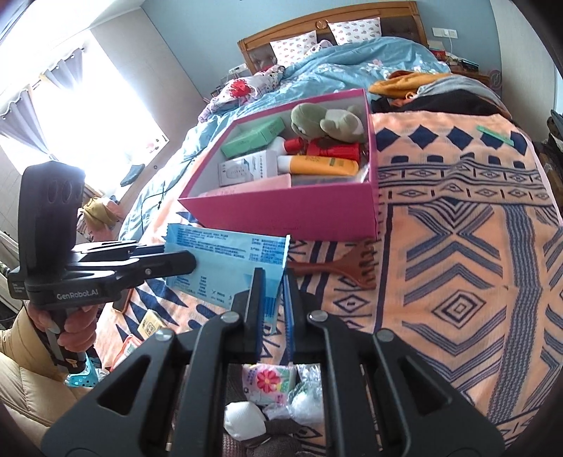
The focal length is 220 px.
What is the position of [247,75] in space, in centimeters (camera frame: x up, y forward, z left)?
(161.1, 199.8, 28.1)

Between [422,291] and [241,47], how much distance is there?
246.8cm

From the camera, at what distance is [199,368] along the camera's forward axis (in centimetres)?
5.2

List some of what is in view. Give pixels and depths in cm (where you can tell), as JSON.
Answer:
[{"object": "headboard", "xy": [317, 25]}, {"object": "patterned blanket", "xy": [457, 218], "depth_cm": 21.1}, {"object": "brown comb", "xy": [337, 271], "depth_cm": 25.0}]

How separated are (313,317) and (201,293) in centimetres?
11.0

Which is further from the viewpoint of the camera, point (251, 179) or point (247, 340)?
point (251, 179)

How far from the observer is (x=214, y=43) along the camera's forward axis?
1807mm

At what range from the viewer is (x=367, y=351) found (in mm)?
61

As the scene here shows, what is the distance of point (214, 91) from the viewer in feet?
7.030

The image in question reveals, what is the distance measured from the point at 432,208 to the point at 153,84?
2817 millimetres

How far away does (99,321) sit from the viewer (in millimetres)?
409

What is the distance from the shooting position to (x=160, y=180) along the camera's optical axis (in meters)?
1.039

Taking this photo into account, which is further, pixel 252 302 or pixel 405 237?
pixel 405 237

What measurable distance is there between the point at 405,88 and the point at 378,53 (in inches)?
28.38

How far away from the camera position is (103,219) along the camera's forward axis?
159.8 cm

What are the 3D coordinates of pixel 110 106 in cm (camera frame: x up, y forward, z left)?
(125.0, 162.5, 178.2)

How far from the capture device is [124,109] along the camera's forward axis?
5.807 ft

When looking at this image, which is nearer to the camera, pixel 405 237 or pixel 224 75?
pixel 405 237
